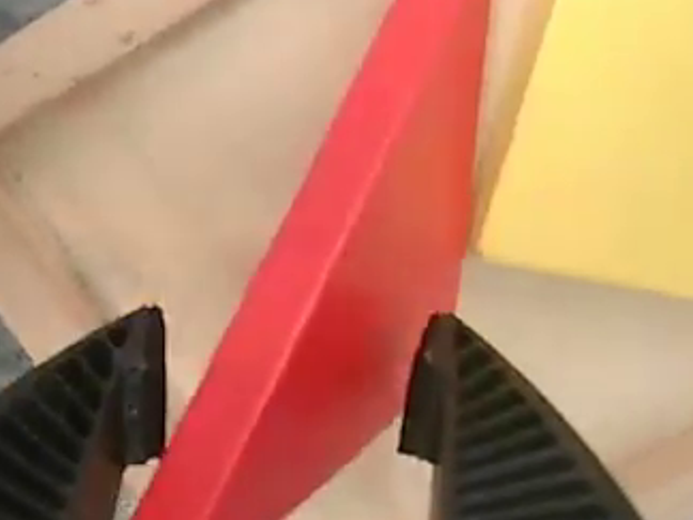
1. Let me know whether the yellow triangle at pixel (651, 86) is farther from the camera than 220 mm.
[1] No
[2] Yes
1
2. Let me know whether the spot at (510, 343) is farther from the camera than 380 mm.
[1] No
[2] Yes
1
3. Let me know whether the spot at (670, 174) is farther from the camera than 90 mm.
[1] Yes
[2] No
1
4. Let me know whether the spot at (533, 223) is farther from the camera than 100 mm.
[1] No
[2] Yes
2
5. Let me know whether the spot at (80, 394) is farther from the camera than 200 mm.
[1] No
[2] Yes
1
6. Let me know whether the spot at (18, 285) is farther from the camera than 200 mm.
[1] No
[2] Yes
1
